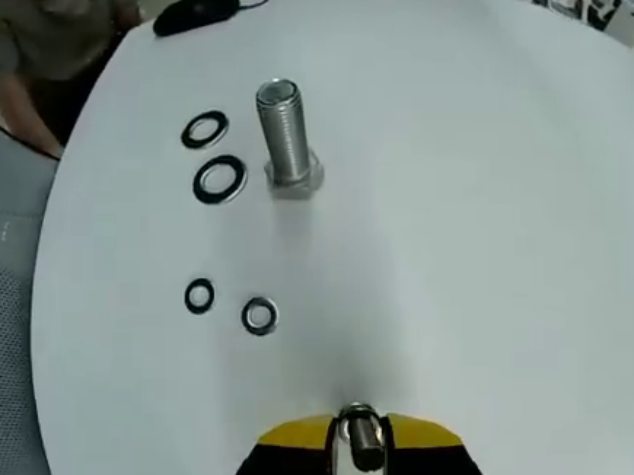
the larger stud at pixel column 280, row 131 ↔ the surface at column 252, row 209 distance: 55 mm
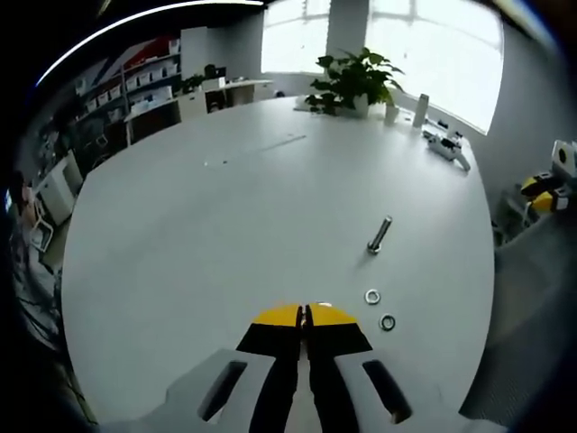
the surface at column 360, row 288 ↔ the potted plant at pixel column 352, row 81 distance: 823 mm
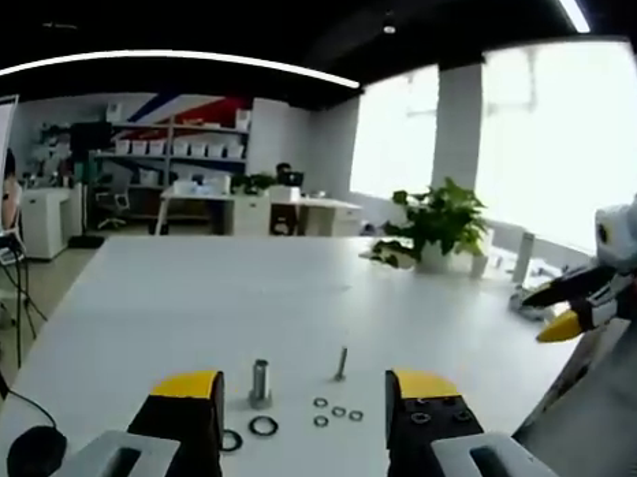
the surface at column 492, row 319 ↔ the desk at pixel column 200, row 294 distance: 757 mm
